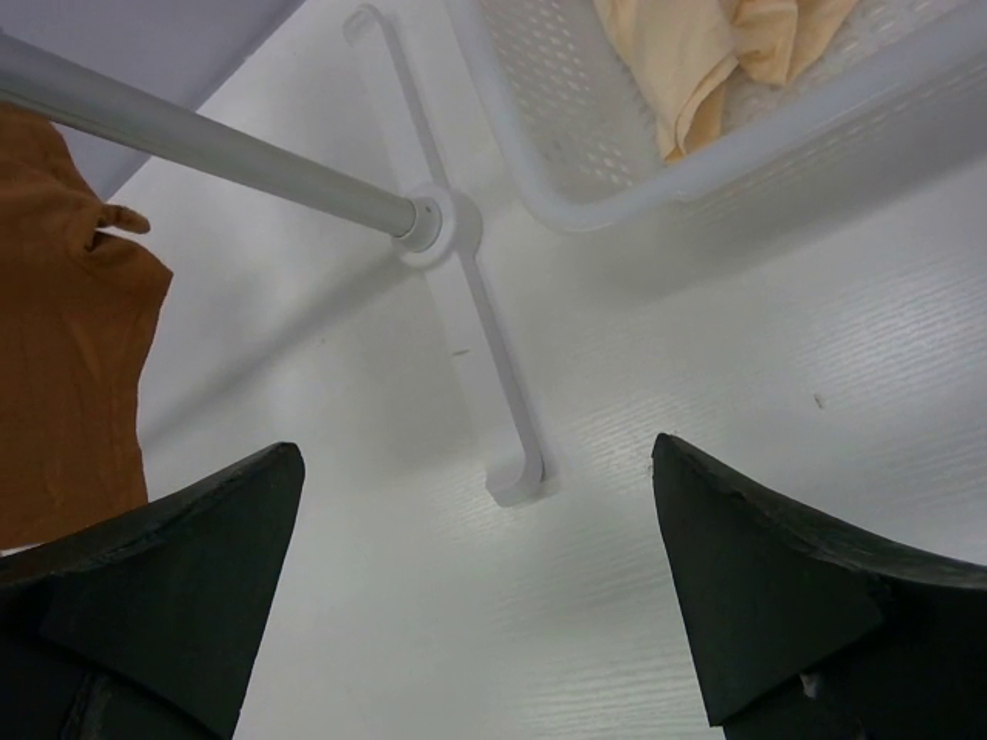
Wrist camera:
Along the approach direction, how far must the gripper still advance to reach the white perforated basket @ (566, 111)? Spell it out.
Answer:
Twenty-two centimetres
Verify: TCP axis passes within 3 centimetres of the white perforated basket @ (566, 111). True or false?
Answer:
False
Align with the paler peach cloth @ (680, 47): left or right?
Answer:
Right
